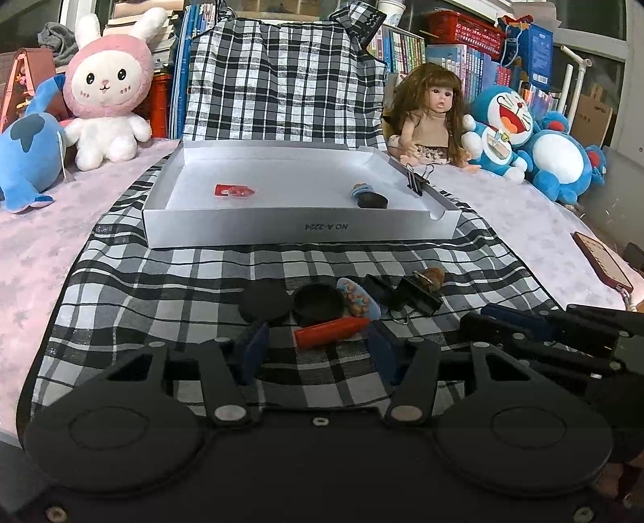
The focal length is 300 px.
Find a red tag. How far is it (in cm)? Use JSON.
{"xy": [236, 190], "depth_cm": 30.7}
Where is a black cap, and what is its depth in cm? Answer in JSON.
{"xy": [372, 199], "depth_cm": 32.7}
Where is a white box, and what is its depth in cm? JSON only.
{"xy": [302, 231], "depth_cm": 24.4}
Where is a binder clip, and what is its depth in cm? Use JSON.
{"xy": [417, 181], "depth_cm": 35.4}
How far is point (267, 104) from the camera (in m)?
0.50
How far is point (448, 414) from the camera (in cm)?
5.5
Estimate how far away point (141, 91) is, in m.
0.38
